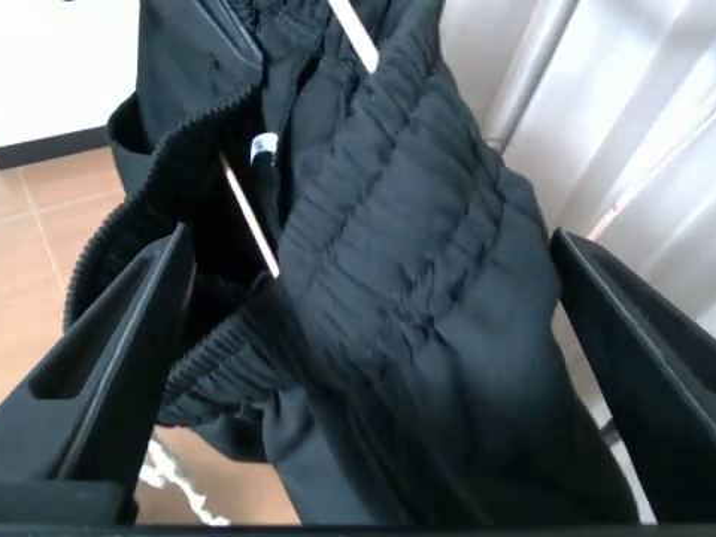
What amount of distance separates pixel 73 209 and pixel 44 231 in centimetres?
13.2

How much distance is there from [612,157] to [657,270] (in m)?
0.20

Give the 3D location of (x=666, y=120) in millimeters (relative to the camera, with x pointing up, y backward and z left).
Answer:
(207, -681, -429)

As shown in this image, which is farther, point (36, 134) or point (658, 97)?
point (36, 134)

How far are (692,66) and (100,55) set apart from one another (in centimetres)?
179.3

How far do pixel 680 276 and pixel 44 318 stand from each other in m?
1.49

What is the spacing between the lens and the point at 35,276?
137.5cm

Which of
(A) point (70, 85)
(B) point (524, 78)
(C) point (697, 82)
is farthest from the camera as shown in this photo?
(A) point (70, 85)

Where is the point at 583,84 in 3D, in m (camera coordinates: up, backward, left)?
(0.291, -0.767, -0.356)

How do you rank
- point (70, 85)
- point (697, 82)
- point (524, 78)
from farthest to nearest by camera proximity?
1. point (70, 85)
2. point (524, 78)
3. point (697, 82)

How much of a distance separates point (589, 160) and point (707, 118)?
0.20 metres

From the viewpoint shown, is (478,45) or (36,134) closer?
(478,45)

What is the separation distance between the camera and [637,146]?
2.393ft

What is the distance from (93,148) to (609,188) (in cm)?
179.6

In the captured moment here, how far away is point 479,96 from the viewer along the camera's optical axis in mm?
935

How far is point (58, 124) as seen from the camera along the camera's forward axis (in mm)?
1717

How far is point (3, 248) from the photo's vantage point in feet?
4.62

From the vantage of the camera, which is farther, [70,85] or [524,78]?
[70,85]

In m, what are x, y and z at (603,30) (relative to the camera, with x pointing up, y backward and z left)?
(0.348, -0.711, -0.359)

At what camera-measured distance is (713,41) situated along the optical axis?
23.80 inches

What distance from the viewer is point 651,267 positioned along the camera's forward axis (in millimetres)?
798

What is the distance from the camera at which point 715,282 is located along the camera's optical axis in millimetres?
715

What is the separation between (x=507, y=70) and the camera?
0.87 meters
